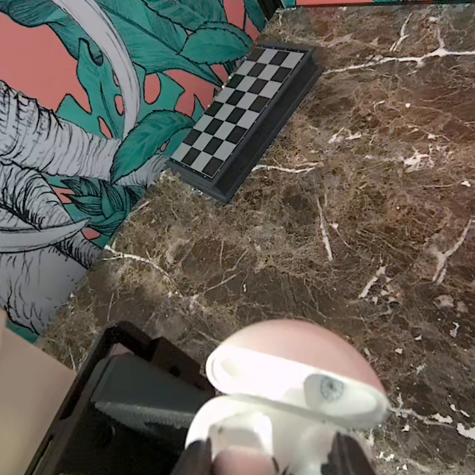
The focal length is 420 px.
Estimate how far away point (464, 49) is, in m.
0.526
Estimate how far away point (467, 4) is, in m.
0.565
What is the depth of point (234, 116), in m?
0.622
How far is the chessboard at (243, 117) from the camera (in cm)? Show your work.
True size: about 25.0 cm
Edge pixels: (193, 185), (298, 46)
Size in pixels = sqrt((298 - 193)^2 + (185 - 46)^2) = 174 px
Distance from the camera = focal length * true size / size in pixels = 420 * 25.0 / 174 = 60.3 cm
